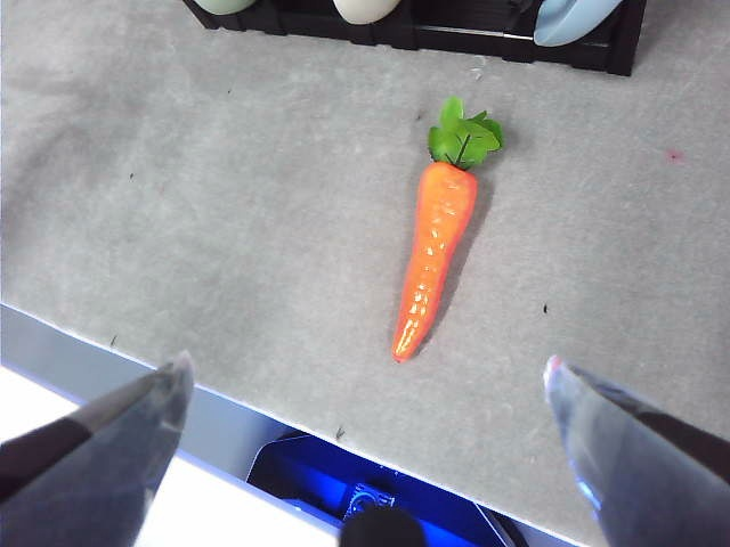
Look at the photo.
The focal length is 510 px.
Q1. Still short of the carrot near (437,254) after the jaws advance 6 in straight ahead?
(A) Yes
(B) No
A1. A

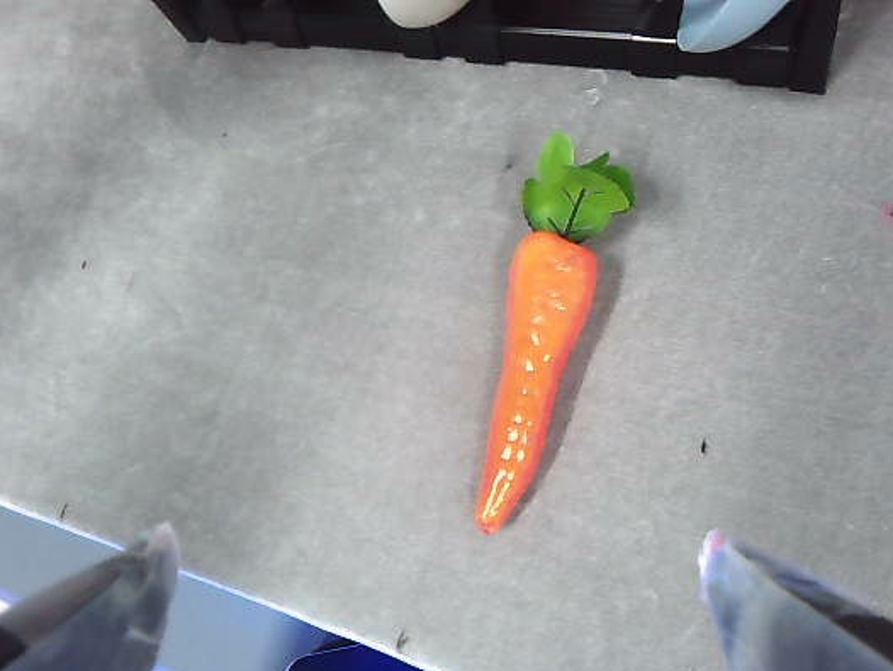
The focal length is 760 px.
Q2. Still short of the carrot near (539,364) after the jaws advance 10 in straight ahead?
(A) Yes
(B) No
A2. B

